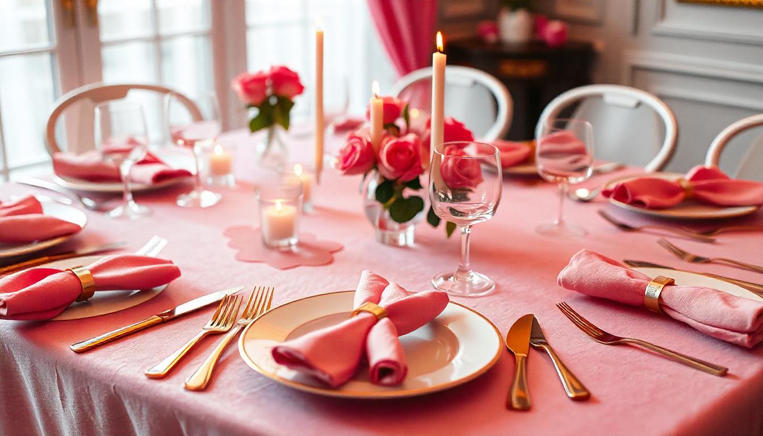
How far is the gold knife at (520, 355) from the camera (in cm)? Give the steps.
Edge pixels: (519, 317), (517, 410)
Actual span parallel to the image plane ≈ 11.1 cm
Span in pixels = √((519 - 517)² + (410 - 317)²) = 93 px
Focal length ≈ 750 px
Depth = focal length · actual span / span in pixels = 750 · 11.1 / 93 = 89.5 cm
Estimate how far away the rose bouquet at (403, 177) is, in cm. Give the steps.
Edge pixels: (425, 122), (380, 240)
Actual span parallel to the image plane ≈ 21.2 cm
Span in pixels = √((425 - 380)² + (240 - 122)²) = 126 px
Depth = focal length · actual span / span in pixels = 750 · 21.2 / 126 = 126.2 cm
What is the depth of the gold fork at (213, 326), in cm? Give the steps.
Edge pixels: (153, 379), (242, 295)
Actual span parallel to the image plane ≈ 15.9 cm
Span in pixels = √((242 - 153)² + (379 - 295)²) = 122 px
Depth = focal length · actual span / span in pixels = 750 · 15.9 / 122 = 97.7 cm
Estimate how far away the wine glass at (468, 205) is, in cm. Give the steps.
Edge pixels: (465, 142), (465, 297)
Actual span parallel to the image plane ≈ 21.6 cm
Span in pixels = 297 - 142 = 155 px
Depth = focal length · actual span / span in pixels = 750 · 21.6 / 155 = 104.5 cm
